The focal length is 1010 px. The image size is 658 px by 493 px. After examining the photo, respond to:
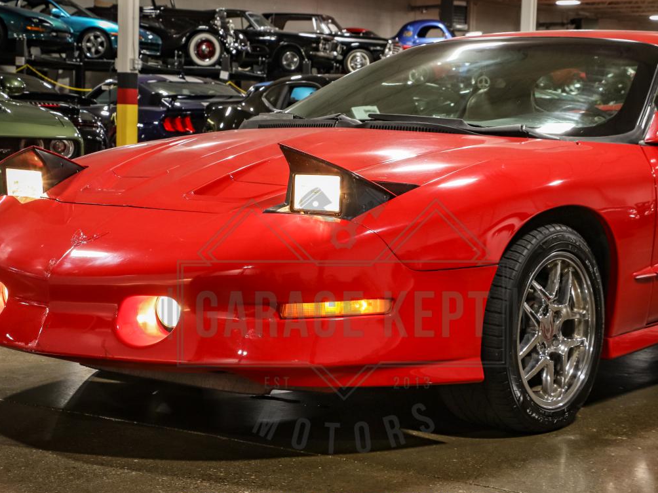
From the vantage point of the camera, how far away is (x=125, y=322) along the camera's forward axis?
2600 mm

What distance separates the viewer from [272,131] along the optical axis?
346 centimetres

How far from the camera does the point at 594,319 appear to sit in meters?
3.12

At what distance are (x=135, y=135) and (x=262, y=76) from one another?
34.0ft

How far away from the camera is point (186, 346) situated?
2542mm

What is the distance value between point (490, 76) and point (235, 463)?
5.71 ft

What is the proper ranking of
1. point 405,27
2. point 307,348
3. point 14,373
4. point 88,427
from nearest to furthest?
point 307,348, point 88,427, point 14,373, point 405,27

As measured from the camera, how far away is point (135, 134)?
9.73 meters

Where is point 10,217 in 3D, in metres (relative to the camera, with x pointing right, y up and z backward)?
(-0.95, 0.09, -3.02)

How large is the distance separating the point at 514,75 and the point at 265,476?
5.87 feet

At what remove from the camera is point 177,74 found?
54.8ft

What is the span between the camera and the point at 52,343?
2.66 meters

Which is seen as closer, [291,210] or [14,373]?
[291,210]

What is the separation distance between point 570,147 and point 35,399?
1.89m

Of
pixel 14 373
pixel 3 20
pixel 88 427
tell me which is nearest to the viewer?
pixel 88 427

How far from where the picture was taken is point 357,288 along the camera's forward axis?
8.31 ft

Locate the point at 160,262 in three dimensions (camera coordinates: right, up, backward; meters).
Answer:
(-0.43, -0.04, -2.58)

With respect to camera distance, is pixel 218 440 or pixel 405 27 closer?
pixel 218 440

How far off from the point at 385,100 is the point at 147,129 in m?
9.00

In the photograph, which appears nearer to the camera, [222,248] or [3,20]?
[222,248]

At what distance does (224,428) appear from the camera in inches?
117

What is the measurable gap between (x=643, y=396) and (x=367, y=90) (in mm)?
1506

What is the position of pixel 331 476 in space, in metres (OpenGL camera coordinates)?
(0.01, -0.58, -2.55)
